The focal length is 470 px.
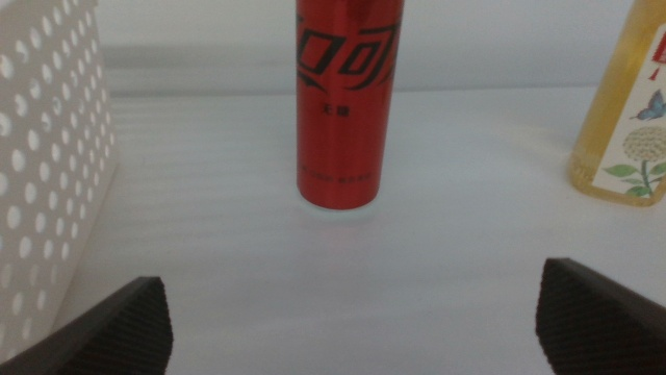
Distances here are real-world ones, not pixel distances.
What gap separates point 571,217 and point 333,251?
0.536 feet

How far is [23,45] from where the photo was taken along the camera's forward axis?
18.3 cm

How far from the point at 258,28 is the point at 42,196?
0.289 meters

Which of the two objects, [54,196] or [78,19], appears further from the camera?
[78,19]

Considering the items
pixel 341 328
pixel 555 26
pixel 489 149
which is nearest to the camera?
pixel 341 328

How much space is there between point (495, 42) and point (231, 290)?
1.283 ft

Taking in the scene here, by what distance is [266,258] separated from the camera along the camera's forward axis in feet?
0.889

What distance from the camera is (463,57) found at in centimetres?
50.3

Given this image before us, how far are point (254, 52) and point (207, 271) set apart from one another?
265 mm

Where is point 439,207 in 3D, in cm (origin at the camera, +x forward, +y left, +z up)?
(31.5, -6.8, -1.2)

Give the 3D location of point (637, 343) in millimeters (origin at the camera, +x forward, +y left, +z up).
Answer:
(83, -53, -27)

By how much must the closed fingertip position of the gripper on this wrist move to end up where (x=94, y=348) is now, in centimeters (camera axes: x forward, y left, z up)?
(-3.2, 4.8, 0.0)

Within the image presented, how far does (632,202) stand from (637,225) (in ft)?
0.053

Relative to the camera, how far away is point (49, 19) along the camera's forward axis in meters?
0.208

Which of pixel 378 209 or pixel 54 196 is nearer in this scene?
pixel 54 196

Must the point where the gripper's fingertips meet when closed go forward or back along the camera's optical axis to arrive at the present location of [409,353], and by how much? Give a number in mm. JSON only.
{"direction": "forward", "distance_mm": 108}

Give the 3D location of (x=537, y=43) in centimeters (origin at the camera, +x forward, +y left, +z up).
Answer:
(50.4, -21.3, 15.6)

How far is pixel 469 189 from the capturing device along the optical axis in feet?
1.091

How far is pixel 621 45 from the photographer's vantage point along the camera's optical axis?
29.0cm

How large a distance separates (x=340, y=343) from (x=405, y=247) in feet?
0.255

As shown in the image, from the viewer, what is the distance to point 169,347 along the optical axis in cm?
11.9

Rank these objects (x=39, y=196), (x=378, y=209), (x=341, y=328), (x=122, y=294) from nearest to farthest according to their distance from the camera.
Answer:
(x=122, y=294)
(x=39, y=196)
(x=341, y=328)
(x=378, y=209)

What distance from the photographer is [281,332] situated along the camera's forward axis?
0.233 metres

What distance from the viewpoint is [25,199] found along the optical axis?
191 mm

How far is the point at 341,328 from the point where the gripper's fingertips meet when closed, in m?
0.124

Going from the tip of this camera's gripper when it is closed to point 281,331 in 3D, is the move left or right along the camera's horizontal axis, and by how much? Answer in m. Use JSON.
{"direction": "left", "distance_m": 0.031}

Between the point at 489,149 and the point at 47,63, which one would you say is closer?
the point at 47,63
